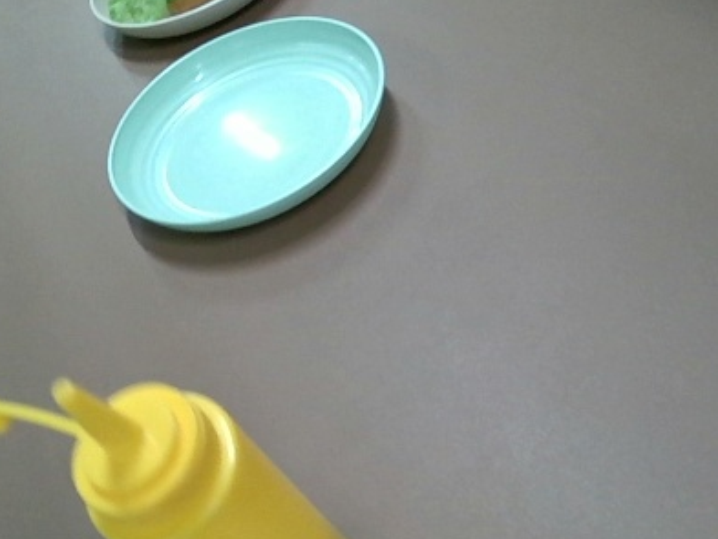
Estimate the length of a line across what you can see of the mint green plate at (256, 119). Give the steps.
Physical span ≈ 19.6 cm
Edge pixels: (116, 192), (380, 60)
Span in pixels = √((380 − 116)² + (192 − 60)²) = 295 px
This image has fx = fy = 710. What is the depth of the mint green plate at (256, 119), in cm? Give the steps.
Distance = focal length × physical span / span in pixels = 710 × 19.6 / 295 = 47.2 cm
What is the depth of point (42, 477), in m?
0.385
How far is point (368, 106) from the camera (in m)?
0.459
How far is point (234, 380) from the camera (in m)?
0.382
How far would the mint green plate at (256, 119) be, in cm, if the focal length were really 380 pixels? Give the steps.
Distance = focal length × physical span / span in pixels = 380 × 19.6 / 295 = 25.2 cm
